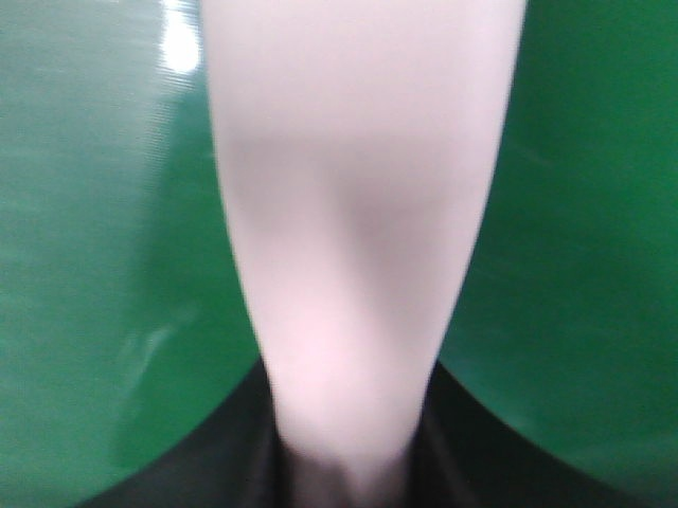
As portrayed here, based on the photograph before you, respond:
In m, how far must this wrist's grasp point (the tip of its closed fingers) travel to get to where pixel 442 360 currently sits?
0.109

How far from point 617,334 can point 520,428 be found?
0.076m

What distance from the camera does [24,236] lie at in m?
0.170

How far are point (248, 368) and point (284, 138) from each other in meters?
0.152

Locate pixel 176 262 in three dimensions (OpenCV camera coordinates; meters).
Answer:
(-0.052, 0.009, 0.167)

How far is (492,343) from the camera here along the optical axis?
0.193 m

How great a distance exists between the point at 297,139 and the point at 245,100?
0.012 metres

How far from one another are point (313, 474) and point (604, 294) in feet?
0.402

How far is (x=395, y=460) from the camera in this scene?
0.297ft

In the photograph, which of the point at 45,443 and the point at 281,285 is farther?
the point at 45,443

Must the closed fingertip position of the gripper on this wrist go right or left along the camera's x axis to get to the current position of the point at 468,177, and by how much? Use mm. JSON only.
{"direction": "right", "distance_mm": 29}

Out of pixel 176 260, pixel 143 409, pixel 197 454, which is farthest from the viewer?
pixel 143 409

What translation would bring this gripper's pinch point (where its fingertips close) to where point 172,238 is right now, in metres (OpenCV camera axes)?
(-0.053, -0.029, 0.045)

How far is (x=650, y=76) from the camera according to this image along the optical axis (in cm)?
14.6

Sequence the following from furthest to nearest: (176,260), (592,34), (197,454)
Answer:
(176,260)
(592,34)
(197,454)

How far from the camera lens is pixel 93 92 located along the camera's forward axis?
15.2cm

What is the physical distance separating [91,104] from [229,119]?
82 millimetres

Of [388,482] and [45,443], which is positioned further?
[45,443]

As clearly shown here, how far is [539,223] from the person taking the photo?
0.167m

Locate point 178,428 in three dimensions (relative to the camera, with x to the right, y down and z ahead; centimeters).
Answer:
(-6.9, 8.2, 22.2)

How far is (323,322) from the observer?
8.2 centimetres

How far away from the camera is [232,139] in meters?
0.090

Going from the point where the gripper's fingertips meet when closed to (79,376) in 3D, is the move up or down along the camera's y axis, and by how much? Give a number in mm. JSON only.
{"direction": "down", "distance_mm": 24}

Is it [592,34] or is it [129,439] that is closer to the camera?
[592,34]

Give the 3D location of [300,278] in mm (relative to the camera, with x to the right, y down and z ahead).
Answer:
(-6, 7, 83)

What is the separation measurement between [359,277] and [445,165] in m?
0.023

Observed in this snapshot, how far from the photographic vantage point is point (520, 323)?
0.182 meters
